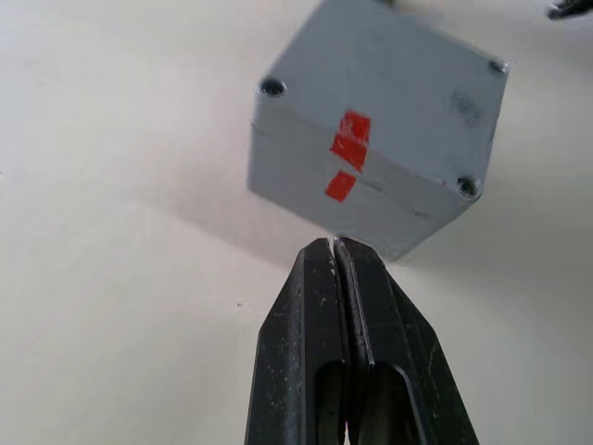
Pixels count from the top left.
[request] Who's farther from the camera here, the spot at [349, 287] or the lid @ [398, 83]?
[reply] It would be the lid @ [398, 83].
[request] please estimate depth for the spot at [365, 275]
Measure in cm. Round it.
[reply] It's 7 cm away.
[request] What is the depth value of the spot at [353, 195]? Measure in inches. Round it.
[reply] Depth: 5 in.
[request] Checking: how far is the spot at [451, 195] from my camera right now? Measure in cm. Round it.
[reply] It's 11 cm away.
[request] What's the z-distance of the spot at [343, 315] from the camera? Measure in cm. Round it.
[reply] I'd estimate 7 cm.
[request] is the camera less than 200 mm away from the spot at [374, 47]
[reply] yes
